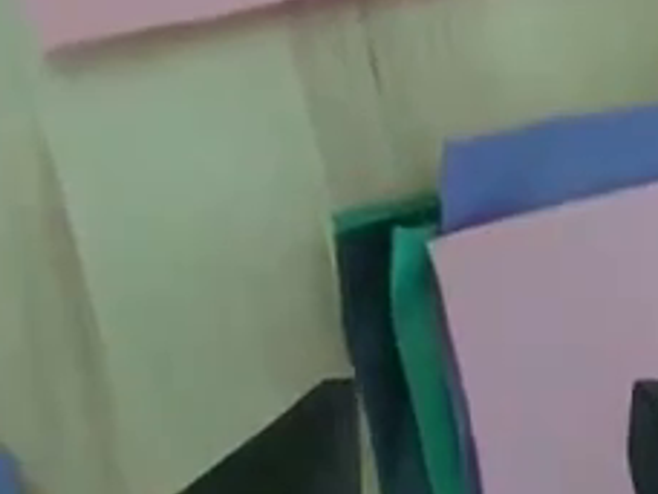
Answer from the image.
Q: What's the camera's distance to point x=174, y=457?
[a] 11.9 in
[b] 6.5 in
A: [b]
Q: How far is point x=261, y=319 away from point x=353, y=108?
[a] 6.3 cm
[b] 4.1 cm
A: [b]
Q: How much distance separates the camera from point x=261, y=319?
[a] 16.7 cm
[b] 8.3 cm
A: [a]
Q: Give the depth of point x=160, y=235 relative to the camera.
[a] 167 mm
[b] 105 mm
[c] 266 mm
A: [a]
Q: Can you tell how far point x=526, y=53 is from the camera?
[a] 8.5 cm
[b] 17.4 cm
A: [b]
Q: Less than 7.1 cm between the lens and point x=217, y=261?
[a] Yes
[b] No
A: [b]
